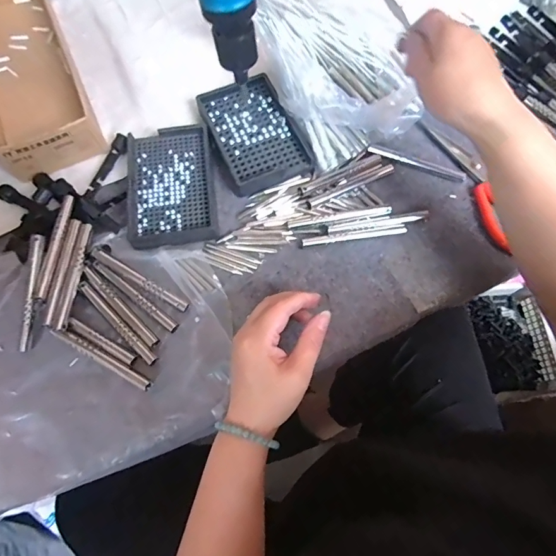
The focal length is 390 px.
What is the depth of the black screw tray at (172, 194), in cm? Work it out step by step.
Endpoints: (172, 128), (172, 245)
Real size ~ 12.6 cm
Size in the image = 245 - 128 = 117 px
Depth = focal length * real size / size in the image = 390 * 12.6 / 117 = 42.0 cm
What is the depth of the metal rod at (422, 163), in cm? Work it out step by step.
Endpoints: (368, 146), (464, 179)
Real size ~ 11.6 cm
Size in the image = sqrt((464 - 368)**2 + (179 - 146)**2) = 102 px
Depth = focal length * real size / size in the image = 390 * 11.6 / 102 = 44.4 cm
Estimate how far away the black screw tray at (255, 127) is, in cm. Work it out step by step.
Endpoints: (232, 83), (277, 184)
Real size ~ 12.5 cm
Size in the image = sqrt((277 - 232)**2 + (184 - 83)**2) = 111 px
Depth = focal length * real size / size in the image = 390 * 12.5 / 111 = 43.9 cm
